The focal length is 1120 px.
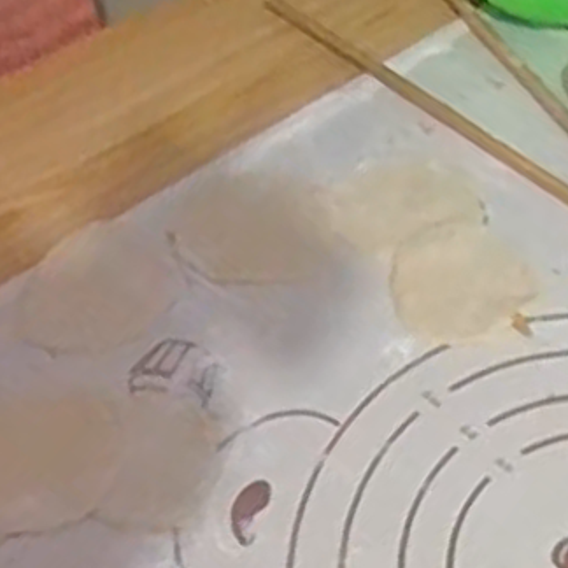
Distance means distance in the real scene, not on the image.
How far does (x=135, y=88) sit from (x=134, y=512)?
23.2 centimetres

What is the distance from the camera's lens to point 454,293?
1.542 ft

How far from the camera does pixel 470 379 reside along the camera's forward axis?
444 millimetres

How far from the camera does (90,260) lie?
1.639 feet

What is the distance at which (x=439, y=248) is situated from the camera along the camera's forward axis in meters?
0.487

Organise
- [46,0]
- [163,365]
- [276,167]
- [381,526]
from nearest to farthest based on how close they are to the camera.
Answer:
[381,526], [163,365], [276,167], [46,0]

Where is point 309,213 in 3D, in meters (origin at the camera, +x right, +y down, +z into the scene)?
(0.012, -0.031, 0.504)

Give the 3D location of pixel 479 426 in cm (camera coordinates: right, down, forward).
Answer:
(7.6, 5.5, 43.1)

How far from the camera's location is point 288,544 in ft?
1.333

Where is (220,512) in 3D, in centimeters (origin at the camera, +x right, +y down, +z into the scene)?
(-2.4, 8.5, 41.7)

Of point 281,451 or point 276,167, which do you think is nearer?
point 281,451

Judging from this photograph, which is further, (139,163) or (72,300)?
(139,163)

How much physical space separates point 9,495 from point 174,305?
0.342 feet

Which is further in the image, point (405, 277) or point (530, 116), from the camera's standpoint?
point (530, 116)

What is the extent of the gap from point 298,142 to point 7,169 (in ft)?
0.451

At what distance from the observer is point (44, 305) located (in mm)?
485

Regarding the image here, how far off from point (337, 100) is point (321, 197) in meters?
0.065

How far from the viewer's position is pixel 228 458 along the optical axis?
1.415ft

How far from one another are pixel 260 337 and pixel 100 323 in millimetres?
67

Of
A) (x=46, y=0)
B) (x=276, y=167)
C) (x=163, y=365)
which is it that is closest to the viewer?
(x=163, y=365)

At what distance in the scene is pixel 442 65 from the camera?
0.559 metres

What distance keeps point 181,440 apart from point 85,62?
9.11 inches

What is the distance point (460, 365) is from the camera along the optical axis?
1.470ft
